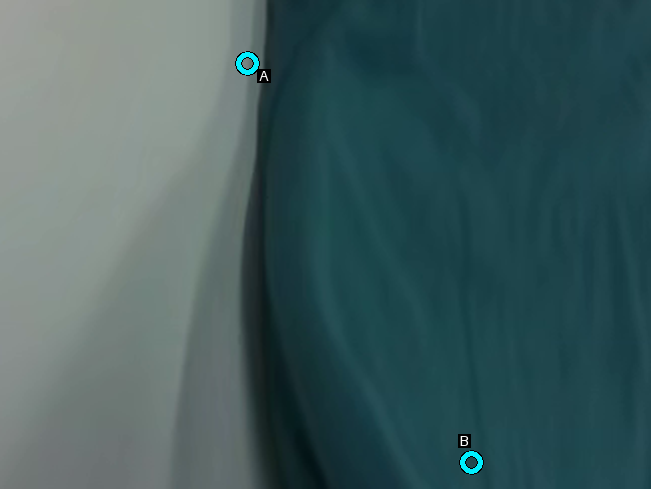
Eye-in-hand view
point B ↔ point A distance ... 11.0 centimetres.
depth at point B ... 29.4 centimetres.
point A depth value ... 26.5 centimetres.
